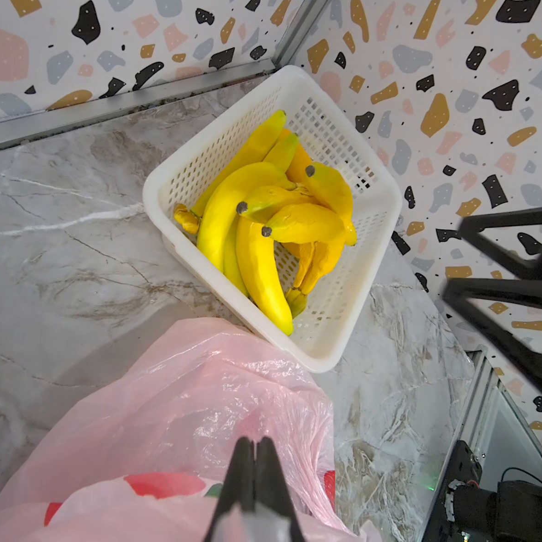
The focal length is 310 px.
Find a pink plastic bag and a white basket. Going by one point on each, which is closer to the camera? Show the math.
Pink plastic bag: at (212, 388), depth ≈ 35.2 cm
White basket: at (337, 147), depth ≈ 48.4 cm
Compare the depths: 35.2 < 48.4
Answer: pink plastic bag
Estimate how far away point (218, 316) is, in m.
0.40
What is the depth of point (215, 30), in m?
0.46
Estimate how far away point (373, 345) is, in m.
0.52
